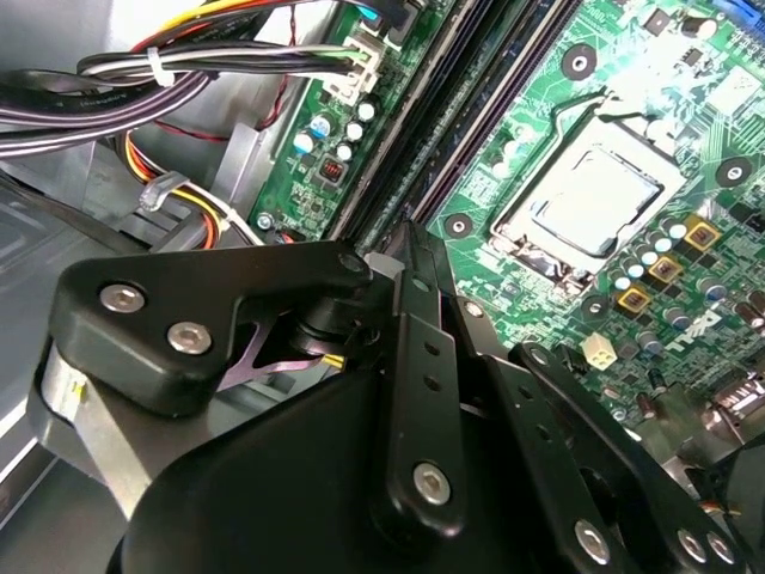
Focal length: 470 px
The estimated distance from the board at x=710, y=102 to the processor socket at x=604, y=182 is 0.043 meters.
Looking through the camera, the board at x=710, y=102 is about 0.167 meters away.
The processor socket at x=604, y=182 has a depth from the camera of 0.181 meters.
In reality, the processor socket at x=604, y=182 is 0.065 meters wide.
